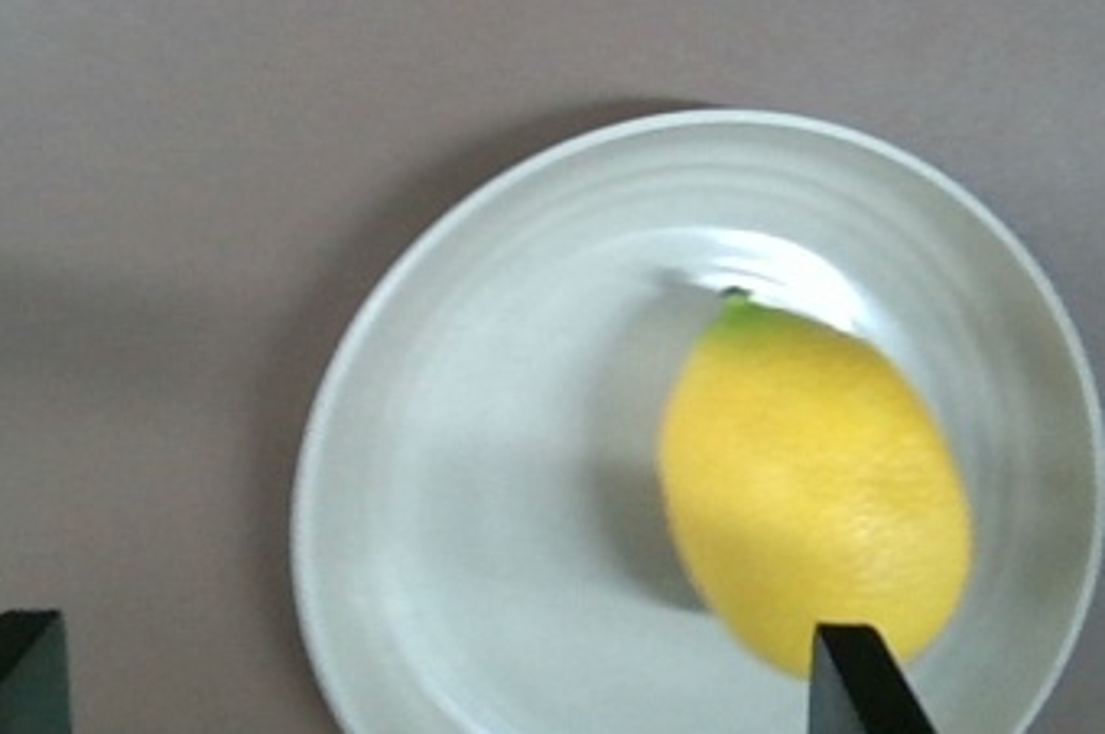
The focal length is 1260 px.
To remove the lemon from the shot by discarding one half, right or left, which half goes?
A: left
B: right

B

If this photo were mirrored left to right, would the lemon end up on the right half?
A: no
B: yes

A

